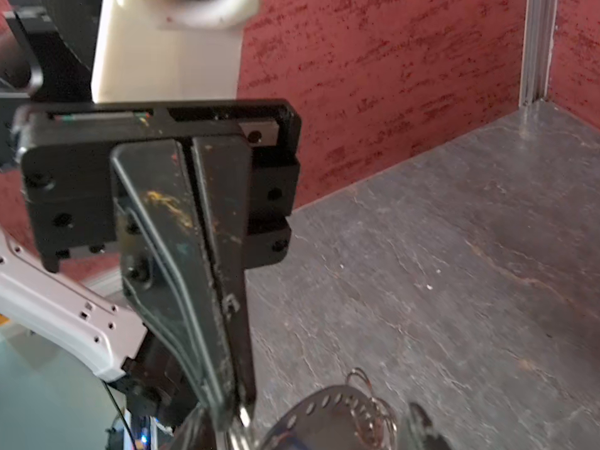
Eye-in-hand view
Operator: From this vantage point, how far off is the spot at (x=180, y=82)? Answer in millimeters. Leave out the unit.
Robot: 146
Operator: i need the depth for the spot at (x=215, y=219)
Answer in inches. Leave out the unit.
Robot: 5.1
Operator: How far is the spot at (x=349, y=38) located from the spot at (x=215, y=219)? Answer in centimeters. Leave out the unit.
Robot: 62.3
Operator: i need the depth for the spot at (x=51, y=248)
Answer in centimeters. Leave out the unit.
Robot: 15.8
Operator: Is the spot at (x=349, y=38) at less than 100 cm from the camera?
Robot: Yes.
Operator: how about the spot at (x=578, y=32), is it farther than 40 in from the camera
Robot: No.
